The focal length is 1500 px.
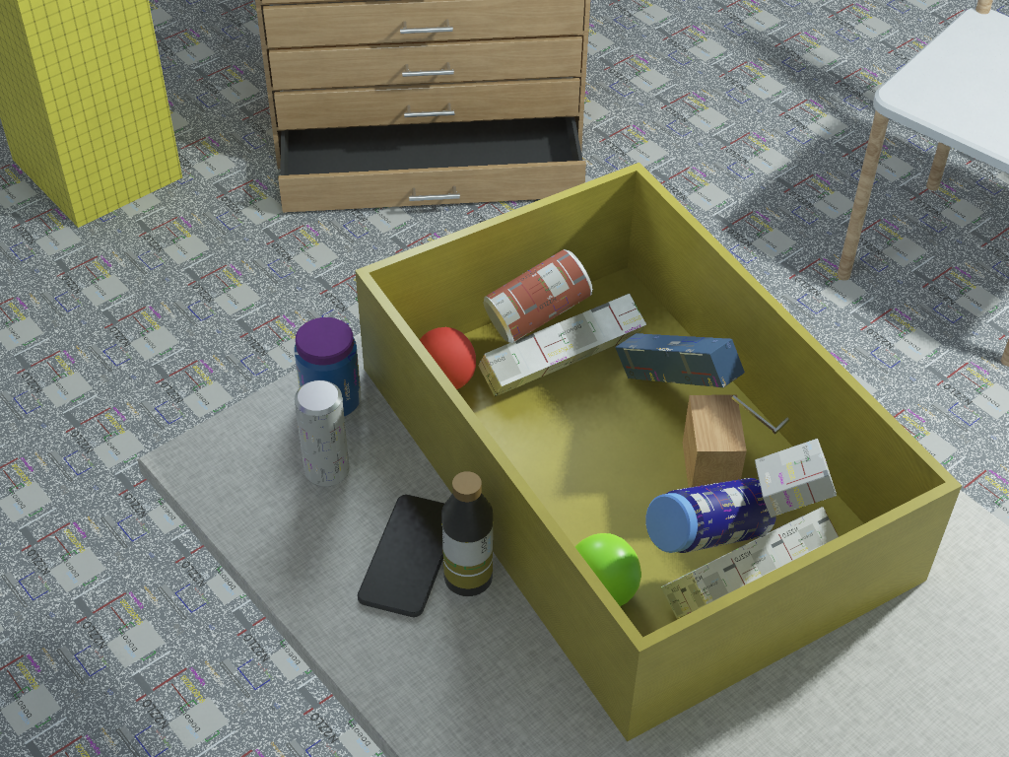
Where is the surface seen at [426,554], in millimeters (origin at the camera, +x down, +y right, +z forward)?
(197, -88, 1684)

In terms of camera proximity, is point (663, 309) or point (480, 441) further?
point (663, 309)

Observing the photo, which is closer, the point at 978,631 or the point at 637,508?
the point at 978,631

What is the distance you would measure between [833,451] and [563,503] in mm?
316

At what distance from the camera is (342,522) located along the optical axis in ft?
5.654

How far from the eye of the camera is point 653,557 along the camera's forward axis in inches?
66.56

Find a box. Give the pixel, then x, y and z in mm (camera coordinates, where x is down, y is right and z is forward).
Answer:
(749, 562), at (193, 257, 1575)

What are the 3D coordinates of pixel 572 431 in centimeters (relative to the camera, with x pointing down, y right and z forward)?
(6.4, 8.3, 181.6)

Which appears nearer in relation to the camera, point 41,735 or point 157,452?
point 157,452

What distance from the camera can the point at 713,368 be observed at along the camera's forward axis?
67.55 inches

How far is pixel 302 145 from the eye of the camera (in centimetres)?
341.8

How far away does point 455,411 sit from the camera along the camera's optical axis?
1628 millimetres

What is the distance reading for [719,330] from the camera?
185.4 centimetres

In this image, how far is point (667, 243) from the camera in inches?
74.37

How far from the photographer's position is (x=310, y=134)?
135.62 inches

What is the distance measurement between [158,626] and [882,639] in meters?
1.376

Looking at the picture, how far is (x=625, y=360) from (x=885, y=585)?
43.0 cm

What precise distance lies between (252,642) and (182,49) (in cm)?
173.4
